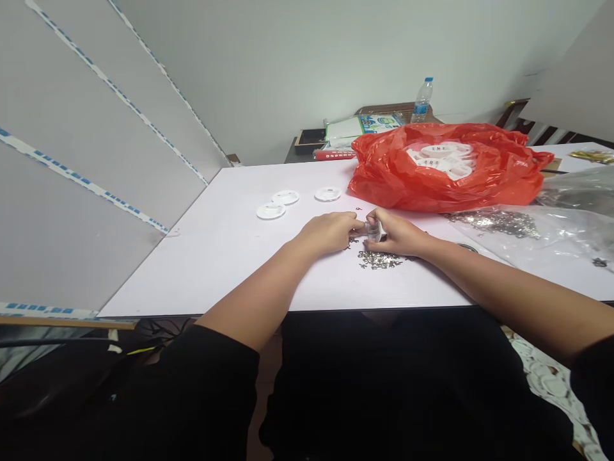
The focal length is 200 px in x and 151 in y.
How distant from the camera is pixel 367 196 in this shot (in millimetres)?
458

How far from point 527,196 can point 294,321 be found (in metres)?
0.588

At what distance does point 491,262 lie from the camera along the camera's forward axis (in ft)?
0.767

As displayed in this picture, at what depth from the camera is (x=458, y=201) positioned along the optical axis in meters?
0.334

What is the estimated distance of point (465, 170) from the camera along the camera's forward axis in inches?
14.09

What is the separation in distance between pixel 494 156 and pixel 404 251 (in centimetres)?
31.2

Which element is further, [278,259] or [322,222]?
[322,222]

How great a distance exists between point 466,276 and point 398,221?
135 millimetres

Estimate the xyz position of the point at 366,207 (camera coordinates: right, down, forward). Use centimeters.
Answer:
(13.6, -7.0, 44.8)

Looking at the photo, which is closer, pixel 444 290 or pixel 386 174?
pixel 444 290

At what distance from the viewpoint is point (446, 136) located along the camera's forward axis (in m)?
0.470

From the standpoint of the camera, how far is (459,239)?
0.343 metres

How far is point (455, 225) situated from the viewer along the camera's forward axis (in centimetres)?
36.7

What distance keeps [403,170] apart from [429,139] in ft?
0.874

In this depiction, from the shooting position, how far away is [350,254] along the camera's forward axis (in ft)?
1.167

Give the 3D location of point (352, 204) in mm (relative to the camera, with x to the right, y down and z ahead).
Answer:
(108, -82, 466)

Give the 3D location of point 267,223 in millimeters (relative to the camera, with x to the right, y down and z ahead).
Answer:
(-86, -21, 461)

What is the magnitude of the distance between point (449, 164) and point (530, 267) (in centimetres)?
29.9

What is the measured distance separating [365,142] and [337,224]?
34.1 cm

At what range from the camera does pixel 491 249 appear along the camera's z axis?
1.033 feet
